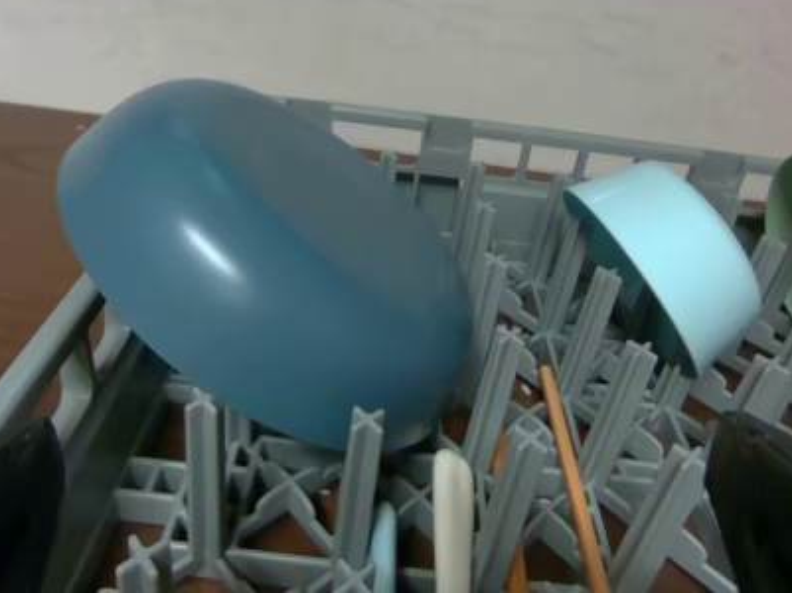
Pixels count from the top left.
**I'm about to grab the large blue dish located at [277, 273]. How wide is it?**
0.173 metres

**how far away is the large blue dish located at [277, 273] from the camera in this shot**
0.211 metres

